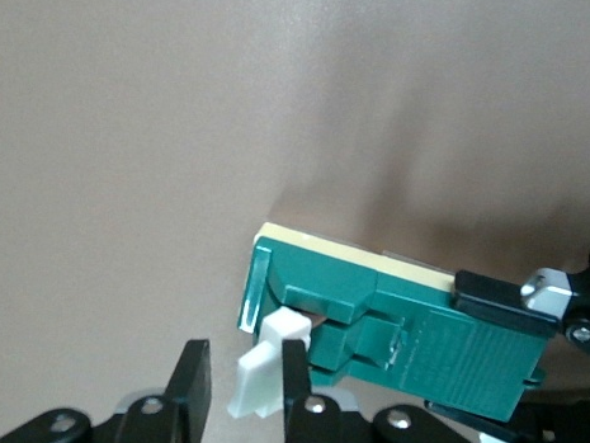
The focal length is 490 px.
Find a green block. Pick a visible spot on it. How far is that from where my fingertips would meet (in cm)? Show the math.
Where the fingertips would meet: pixel (242, 375), depth ≈ 16.4 cm
Green block: pixel (393, 334), depth ≈ 18.3 cm
Forward = object depth - fingertip depth = 18.3 - 16.4 = 1.9 cm
Right of the fingertips ≈ 5.5 cm
Down from the fingertips ≈ -0.8 cm
Straight-line distance = √(forward² + right² + down²) = √(1.9² + 5.5² + (-0.8)²) = 5.9 cm
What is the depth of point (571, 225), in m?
0.191
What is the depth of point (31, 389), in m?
0.282
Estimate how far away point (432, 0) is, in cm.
17.9
